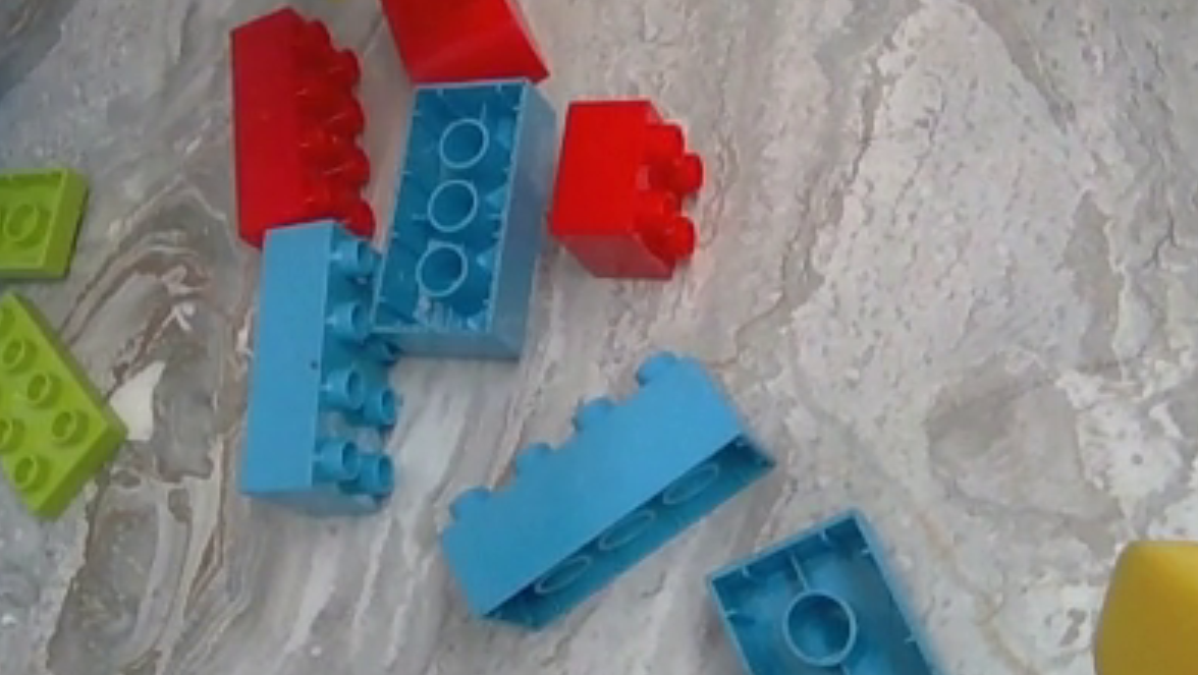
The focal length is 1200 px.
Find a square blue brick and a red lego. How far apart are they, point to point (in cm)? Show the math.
Square blue brick: pixel (322, 398), depth: about 26.7 cm
Red lego: pixel (628, 175), depth: about 25.8 cm
Offset in the image plane: about 8.3 cm
Depth offset = 26.7 - 25.8 = 0.9 cm
Distance = sqrt(offset in the image plane^2 + depth offset^2) = sqrt(8.3^2 + 0.9^2) = 8.3 cm
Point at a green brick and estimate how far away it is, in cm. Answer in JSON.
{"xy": [50, 429], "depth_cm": 32.0}
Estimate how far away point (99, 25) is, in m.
0.399
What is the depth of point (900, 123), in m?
0.269
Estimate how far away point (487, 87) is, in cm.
29.3
